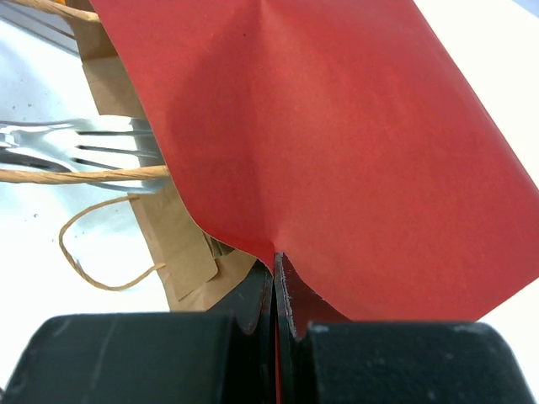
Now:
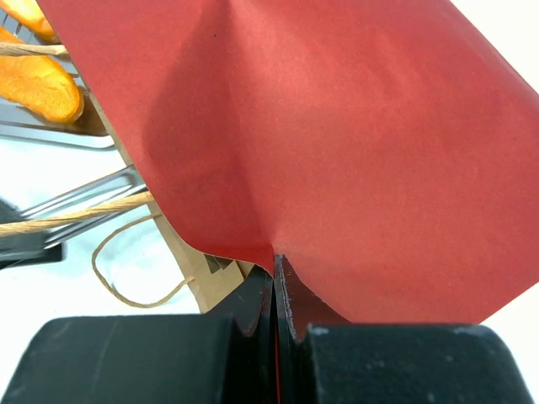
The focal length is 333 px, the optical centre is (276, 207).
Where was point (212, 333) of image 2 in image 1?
on the gripper
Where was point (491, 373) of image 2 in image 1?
on the gripper
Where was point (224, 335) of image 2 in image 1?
on the gripper
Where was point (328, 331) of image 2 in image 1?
on the gripper
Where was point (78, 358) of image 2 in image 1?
on the gripper
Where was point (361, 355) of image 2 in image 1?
on the gripper
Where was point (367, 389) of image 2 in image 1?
on the gripper
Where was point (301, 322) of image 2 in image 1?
on the gripper
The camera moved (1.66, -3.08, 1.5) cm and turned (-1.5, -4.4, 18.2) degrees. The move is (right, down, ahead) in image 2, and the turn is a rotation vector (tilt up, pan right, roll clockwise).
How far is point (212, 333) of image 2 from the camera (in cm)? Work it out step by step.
Same point in image 1: it moves with the camera, so can't triangulate
Depth by eye ~ 3.2 cm
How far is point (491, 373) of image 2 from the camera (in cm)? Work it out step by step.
Same point in image 1: it moves with the camera, so can't triangulate
Depth by eye ~ 3.0 cm
